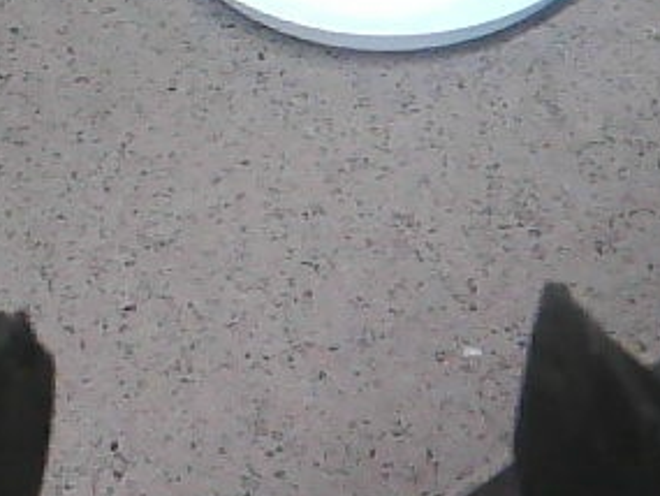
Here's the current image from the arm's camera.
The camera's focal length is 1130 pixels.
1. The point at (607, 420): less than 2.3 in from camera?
no
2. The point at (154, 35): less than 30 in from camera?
yes
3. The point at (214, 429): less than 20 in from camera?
yes
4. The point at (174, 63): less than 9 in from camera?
no
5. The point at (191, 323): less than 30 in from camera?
yes
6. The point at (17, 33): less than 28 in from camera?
yes
